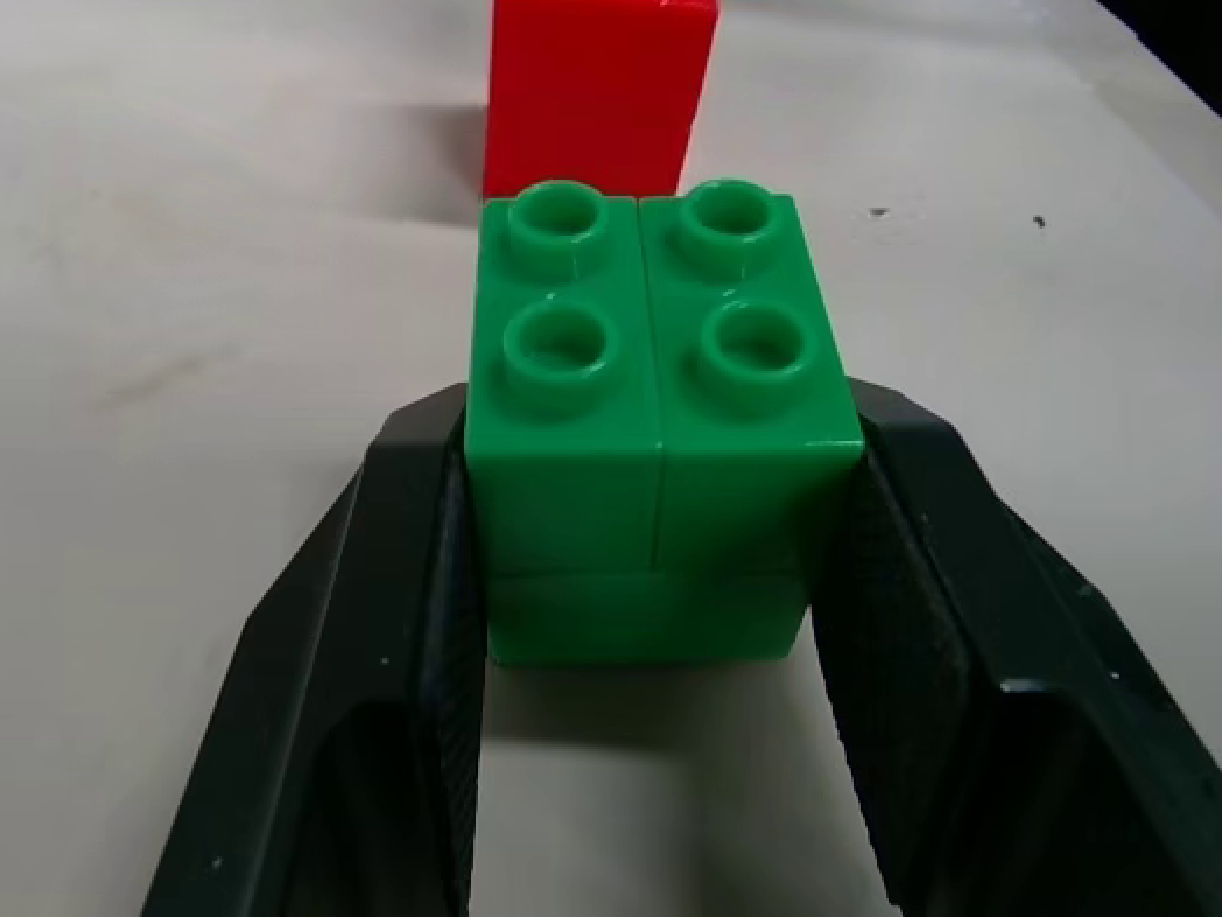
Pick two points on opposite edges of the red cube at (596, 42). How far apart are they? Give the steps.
Real span ≈ 2.9 cm
Edges: (490, 37), (709, 48)
Apparent span = √((709 - 490)² + (48 - 37)²) = 219 px
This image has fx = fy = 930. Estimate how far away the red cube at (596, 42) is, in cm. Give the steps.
Distance = focal length × real span / apparent span = 930 × 2.9 / 219 = 12.3 cm
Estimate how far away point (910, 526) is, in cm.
6.8
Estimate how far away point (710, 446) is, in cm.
7.3
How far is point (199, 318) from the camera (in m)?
0.120
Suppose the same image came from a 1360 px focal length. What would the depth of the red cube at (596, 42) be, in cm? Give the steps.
Distance = focal length × real span / apparent span = 1360 × 2.9 / 219 = 18.0 cm
